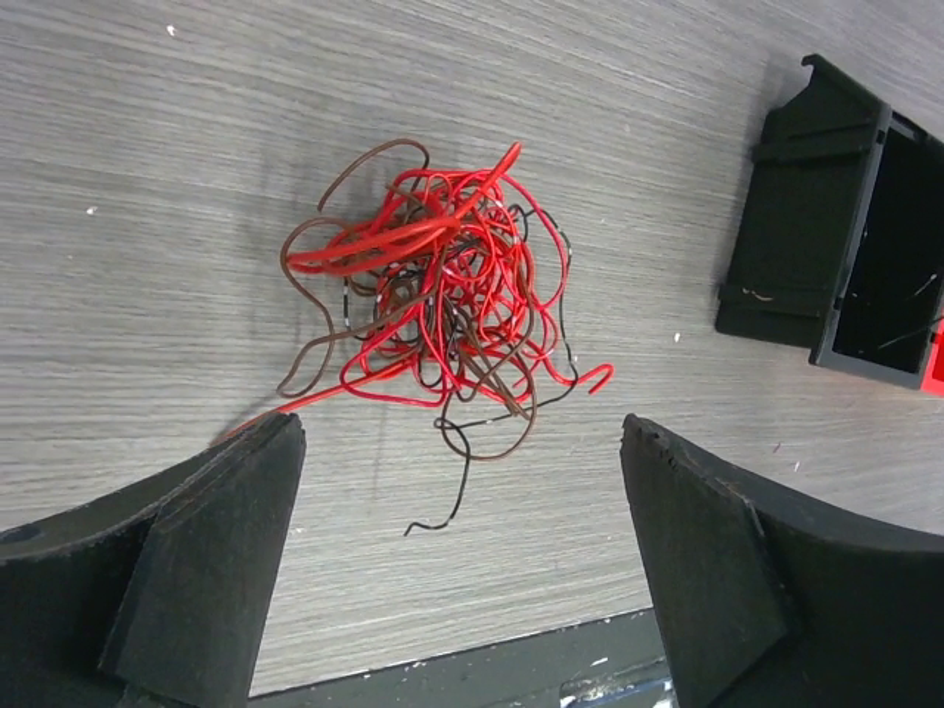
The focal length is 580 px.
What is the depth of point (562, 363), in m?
0.326
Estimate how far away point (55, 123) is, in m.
0.200
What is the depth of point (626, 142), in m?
0.319
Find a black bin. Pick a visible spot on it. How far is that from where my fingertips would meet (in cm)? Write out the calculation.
Where the fingertips would meet: at (460, 428), depth ≈ 14.9 cm
Black bin: at (837, 261), depth ≈ 30.8 cm
Forward = object depth - fingertip depth = 30.8 - 14.9 = 15.9 cm
Right of the fingertips ≈ 19.9 cm
Down from the fingertips ≈ -6.9 cm
Straight-line distance = √(forward² + right² + down²) = √(15.9² + 19.9² + (-6.9)²) = 26.4 cm
